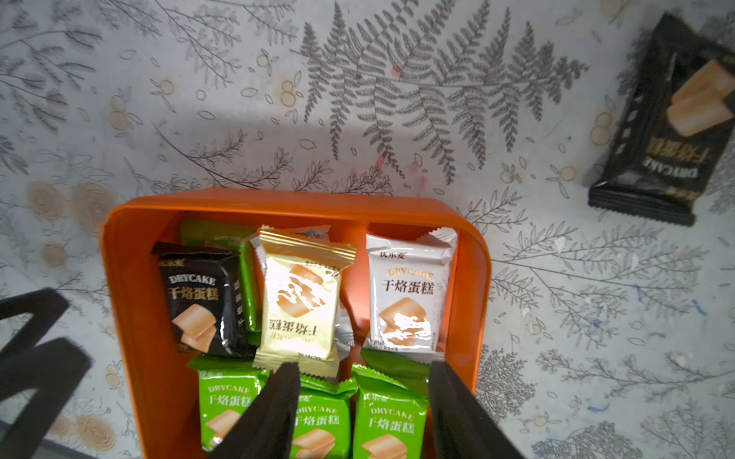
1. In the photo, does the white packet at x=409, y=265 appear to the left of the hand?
no
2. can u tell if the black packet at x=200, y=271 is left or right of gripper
left
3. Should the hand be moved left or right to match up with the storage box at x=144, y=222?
left
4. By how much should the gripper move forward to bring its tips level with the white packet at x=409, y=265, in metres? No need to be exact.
0.06 metres
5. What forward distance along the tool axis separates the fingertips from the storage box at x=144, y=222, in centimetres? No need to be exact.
6 centimetres
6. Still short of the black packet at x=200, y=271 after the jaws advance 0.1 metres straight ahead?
no
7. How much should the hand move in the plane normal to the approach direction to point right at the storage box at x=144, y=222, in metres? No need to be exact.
left 0.12 metres, up 0.03 metres
